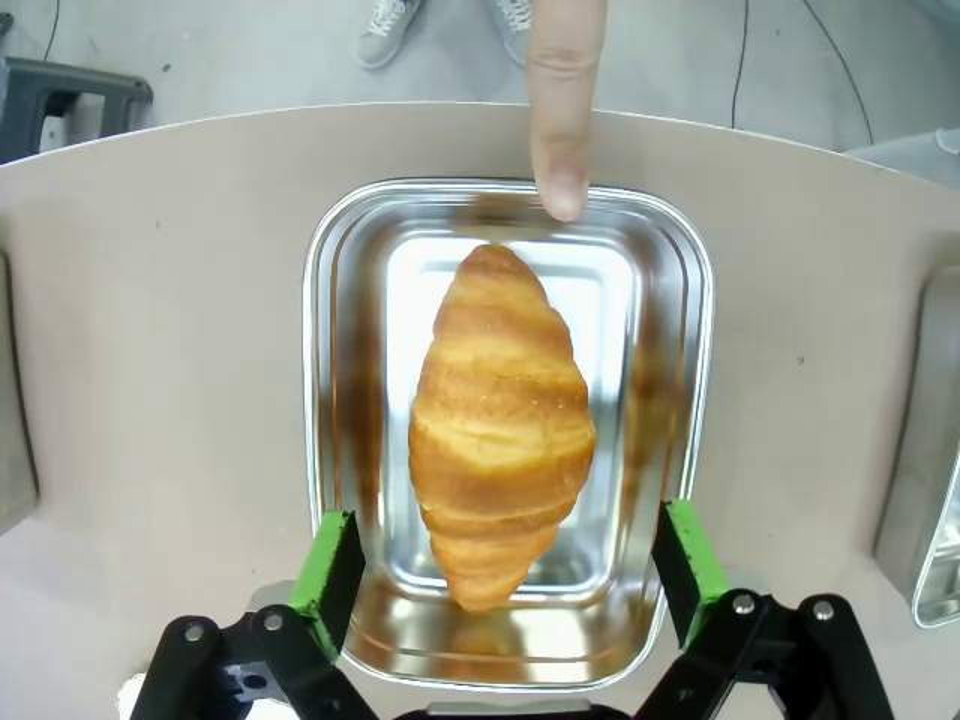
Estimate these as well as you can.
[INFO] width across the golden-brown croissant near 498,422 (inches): 2.6
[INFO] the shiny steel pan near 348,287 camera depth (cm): 18.4
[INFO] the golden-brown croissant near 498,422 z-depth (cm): 17.9
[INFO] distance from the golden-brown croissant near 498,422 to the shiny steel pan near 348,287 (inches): 2.7
